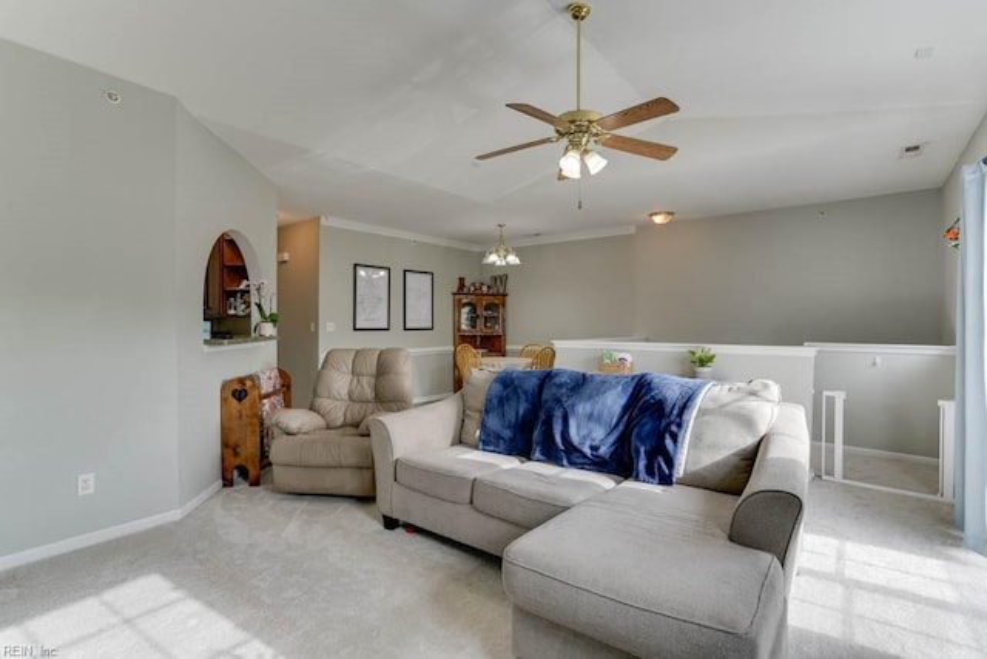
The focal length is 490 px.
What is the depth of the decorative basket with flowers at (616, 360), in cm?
475.2
